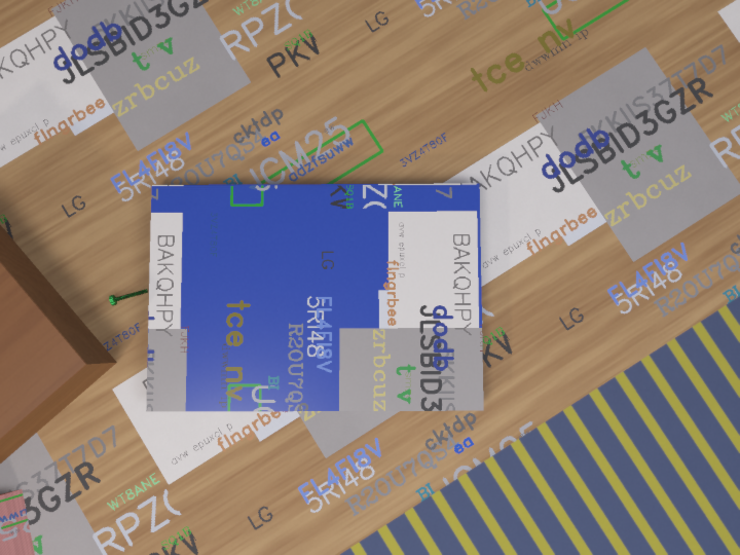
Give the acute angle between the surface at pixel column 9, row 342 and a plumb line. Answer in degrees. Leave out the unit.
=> 90
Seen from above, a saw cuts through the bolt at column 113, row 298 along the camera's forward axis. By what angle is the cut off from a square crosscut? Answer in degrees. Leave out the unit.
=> 16
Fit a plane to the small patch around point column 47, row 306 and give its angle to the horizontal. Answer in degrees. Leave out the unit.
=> 90
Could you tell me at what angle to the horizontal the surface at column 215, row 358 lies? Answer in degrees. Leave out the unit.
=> 0
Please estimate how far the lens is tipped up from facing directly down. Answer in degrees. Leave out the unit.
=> 5
